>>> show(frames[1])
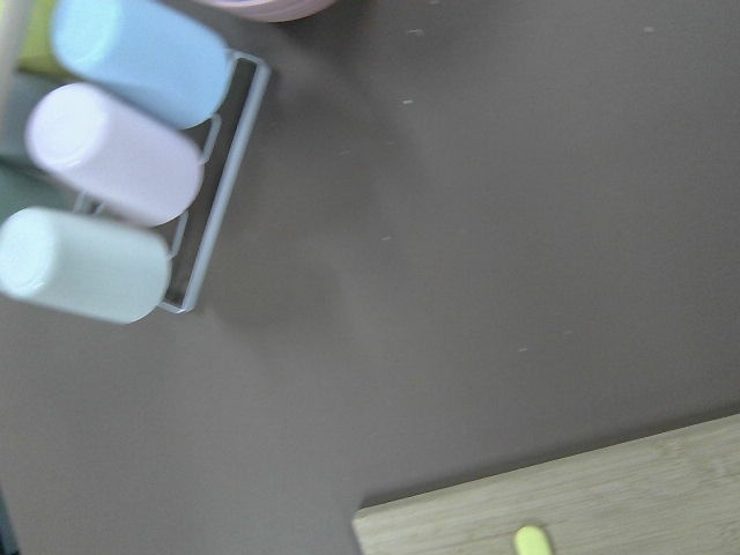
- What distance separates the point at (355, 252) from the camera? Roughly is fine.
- Somewhere near 17 inches.
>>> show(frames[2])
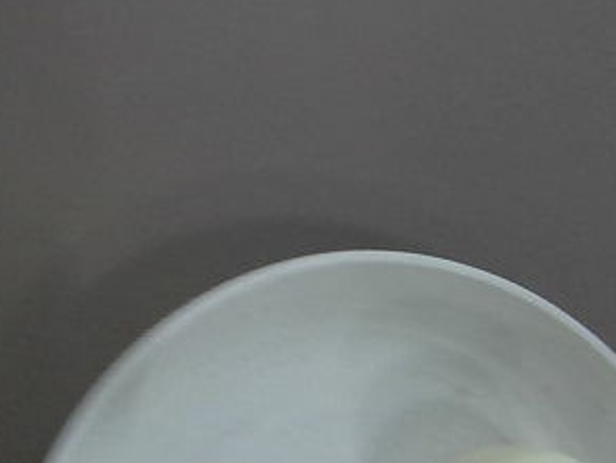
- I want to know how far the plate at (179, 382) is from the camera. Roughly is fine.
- 10 inches.
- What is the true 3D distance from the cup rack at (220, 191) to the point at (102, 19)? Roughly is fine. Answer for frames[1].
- Just about 7 inches.
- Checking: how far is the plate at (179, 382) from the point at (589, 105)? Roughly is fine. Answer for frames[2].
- Looks like 6 inches.
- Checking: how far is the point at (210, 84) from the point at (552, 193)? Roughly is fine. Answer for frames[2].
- 4 inches or so.
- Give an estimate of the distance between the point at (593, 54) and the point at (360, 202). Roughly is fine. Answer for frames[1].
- 8 inches or so.
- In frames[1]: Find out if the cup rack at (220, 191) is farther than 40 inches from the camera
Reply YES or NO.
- NO.
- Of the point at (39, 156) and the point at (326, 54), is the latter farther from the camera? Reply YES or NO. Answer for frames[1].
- YES.
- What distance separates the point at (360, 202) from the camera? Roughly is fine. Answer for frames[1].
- The camera is 16 inches from the point at (360, 202).
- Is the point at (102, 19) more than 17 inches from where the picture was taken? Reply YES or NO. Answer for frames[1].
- NO.
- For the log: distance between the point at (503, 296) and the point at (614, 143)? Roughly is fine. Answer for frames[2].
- Around 3 inches, point to point.
